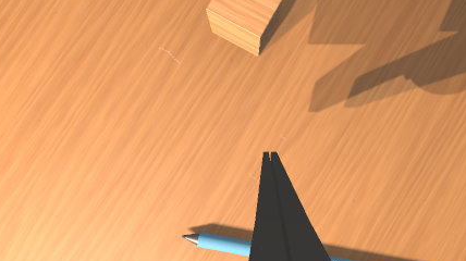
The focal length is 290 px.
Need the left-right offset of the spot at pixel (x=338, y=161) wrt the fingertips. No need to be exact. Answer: Right 0.04 m
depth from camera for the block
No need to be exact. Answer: 0.15 m
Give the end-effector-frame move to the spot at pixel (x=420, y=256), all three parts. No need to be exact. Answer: Right 0.09 m, down 0.07 m, forward 0.01 m
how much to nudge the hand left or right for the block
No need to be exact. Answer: Left 0.01 m
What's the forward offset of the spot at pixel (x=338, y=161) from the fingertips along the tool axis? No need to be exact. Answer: 0.04 m
